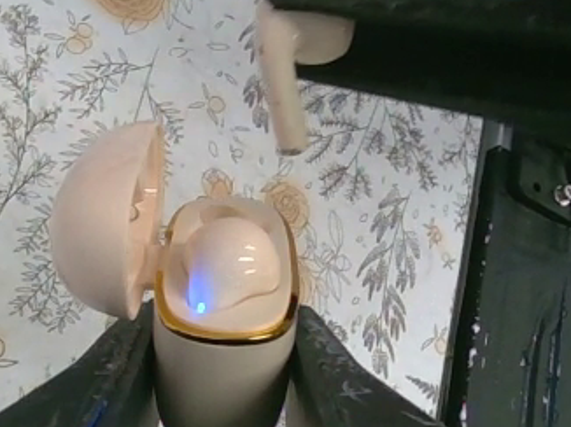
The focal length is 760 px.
- Any idea how wide the earbud located at (235,272) is, in millimeters?
= 14
- Tell me the distance between the camera and the cream charging case. Measure in millimeters.
= 105
- How far does the earbud located at (235,272) lie from the point of view of this shot, in millimeters?
= 112
